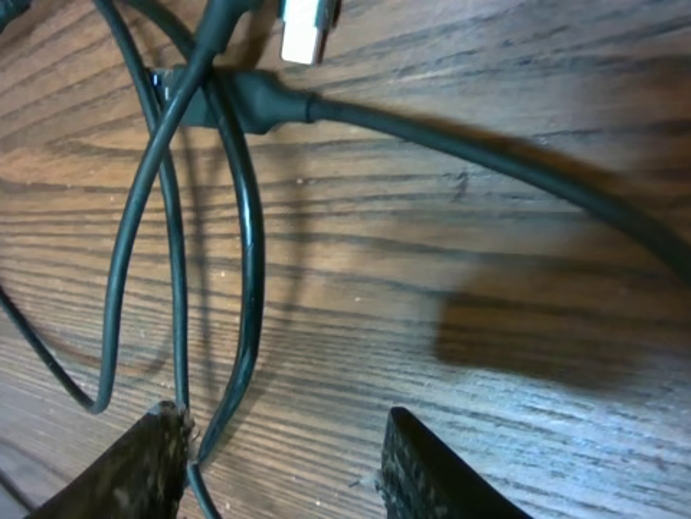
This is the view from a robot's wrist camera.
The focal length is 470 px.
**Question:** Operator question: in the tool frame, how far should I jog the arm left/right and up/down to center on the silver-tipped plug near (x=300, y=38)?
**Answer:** right 0.2 cm and up 7.2 cm

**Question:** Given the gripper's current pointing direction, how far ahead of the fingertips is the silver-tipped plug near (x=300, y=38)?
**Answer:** 3.6 cm

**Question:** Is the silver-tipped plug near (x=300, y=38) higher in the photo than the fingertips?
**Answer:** yes

